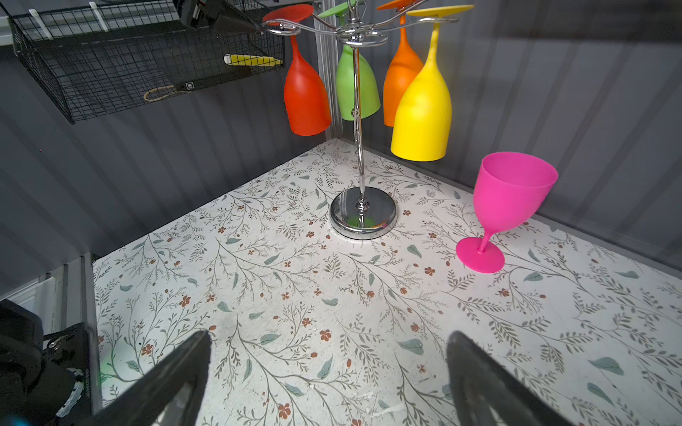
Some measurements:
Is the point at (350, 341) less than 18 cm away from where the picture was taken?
no

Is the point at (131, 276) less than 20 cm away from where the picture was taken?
no

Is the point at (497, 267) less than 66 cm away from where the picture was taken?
yes

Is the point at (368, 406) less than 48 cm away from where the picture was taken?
yes

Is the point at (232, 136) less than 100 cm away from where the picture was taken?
yes

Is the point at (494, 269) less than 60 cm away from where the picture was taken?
yes

